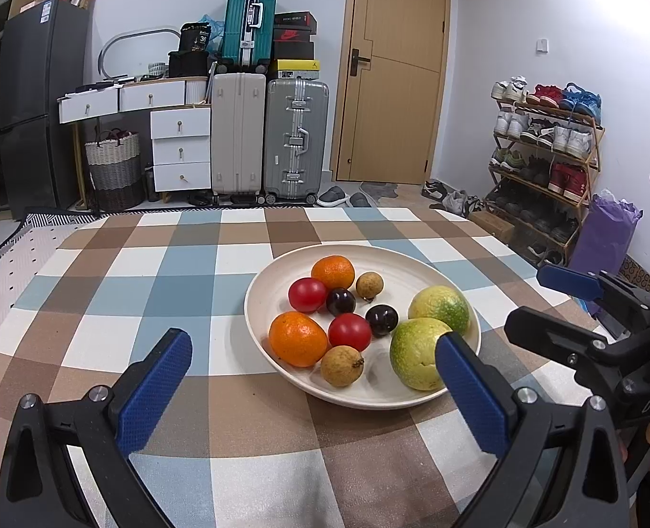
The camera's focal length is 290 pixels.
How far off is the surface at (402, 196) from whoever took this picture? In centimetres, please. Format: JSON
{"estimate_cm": 245.2}

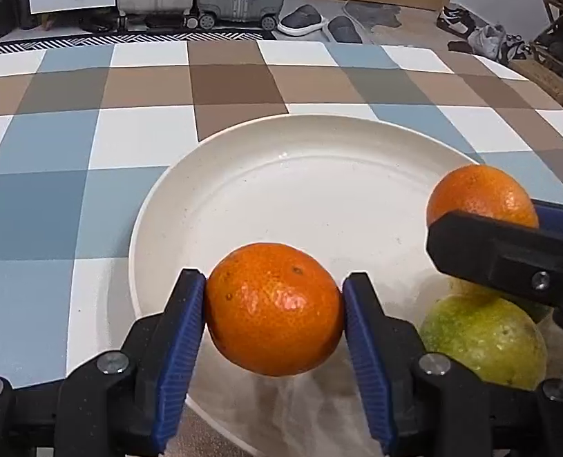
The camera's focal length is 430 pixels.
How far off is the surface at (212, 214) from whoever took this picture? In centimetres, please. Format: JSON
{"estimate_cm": 24.6}

